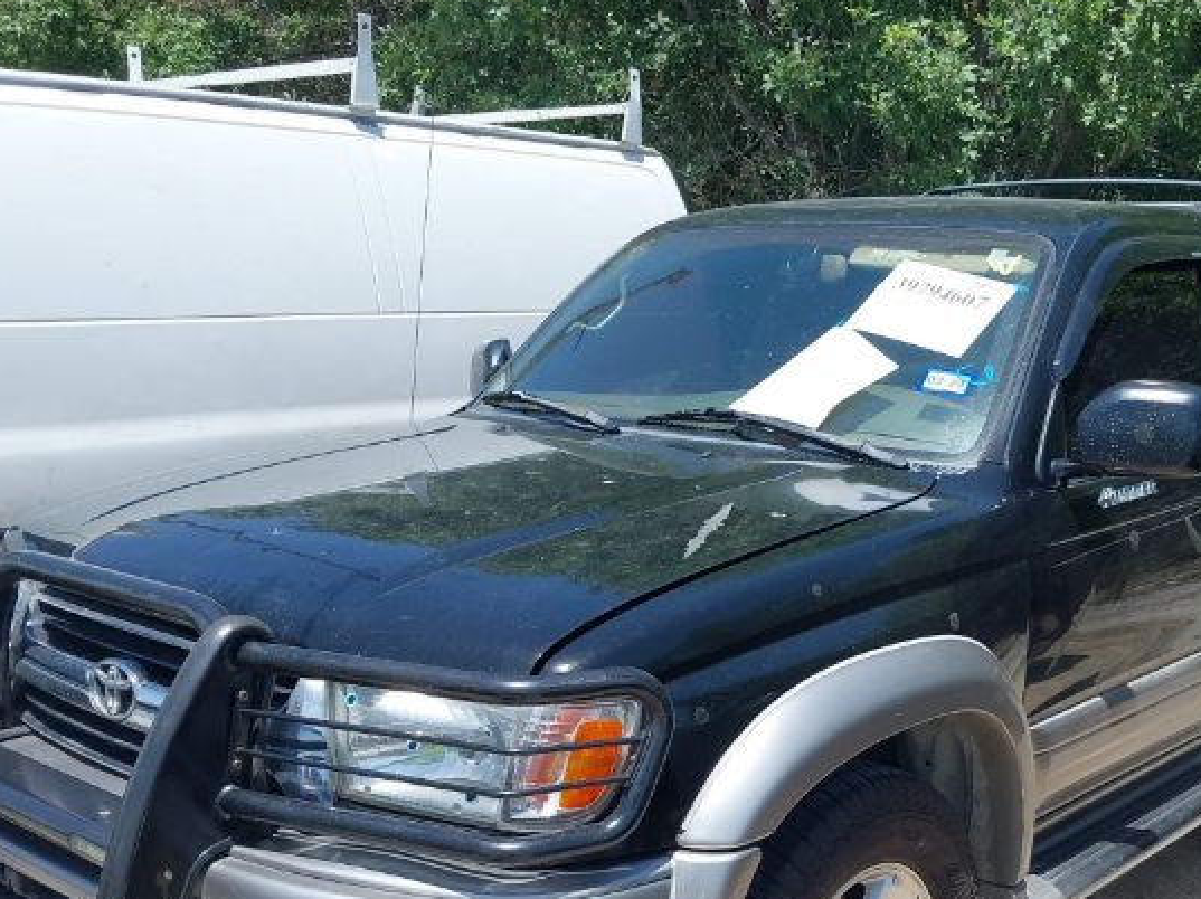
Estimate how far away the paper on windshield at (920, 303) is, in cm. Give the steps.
Endpoints: (845, 325), (1015, 286)
True span: about 40.8 cm
Span in the image = sqrt((1015 - 845)^2 + (325 - 286)^2) = 174 px
Focal length: about 1660 px
Distance from the camera = focal length * true span / span in the image = 1660 * 40.8 / 174 = 389.2 cm
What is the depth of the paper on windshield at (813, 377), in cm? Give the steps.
Endpoints: (729, 407), (896, 365)
True span: about 39.8 cm
Span in the image = sqrt((896 - 729)^2 + (407 - 365)^2) = 172 px
Distance from the camera = focal length * true span / span in the image = 1660 * 39.8 / 172 = 384.1 cm
